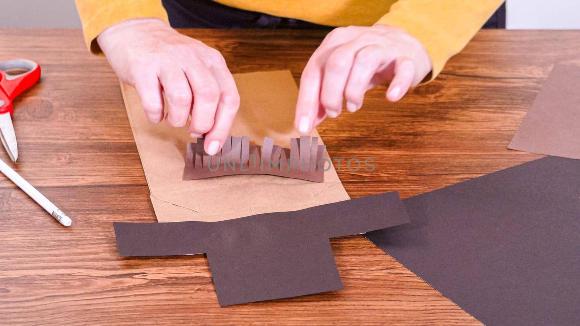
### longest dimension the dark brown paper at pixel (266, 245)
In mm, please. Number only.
194

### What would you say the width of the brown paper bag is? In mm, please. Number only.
139

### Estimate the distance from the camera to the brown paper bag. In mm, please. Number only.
567

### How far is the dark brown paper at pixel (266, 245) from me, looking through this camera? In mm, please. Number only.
518

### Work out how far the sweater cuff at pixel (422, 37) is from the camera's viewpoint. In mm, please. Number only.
594

